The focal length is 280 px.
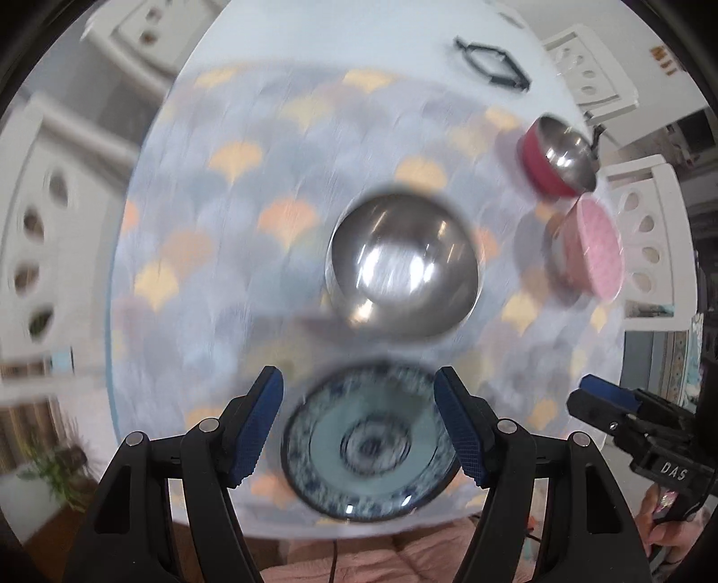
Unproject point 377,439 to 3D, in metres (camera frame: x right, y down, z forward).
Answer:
(0.019, 0.127, 0.226)

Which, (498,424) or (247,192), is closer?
(498,424)

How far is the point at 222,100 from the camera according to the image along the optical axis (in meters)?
0.227

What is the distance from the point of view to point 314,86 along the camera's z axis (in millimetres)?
245

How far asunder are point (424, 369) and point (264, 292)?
0.523 feet

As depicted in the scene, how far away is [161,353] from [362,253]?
0.209 meters

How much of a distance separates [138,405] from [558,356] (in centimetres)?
49.6

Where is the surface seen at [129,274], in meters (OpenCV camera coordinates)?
(-0.228, -0.025, 0.207)

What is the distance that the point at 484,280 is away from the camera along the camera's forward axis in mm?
267

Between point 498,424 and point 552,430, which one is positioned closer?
point 498,424

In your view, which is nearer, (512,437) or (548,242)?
(512,437)

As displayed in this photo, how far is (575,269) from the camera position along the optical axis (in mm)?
233

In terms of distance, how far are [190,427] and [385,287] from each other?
0.748 ft

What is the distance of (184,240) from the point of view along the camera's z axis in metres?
0.220

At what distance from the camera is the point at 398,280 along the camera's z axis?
20.0 cm

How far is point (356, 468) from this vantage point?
22.2cm

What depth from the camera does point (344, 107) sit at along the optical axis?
0.819 ft
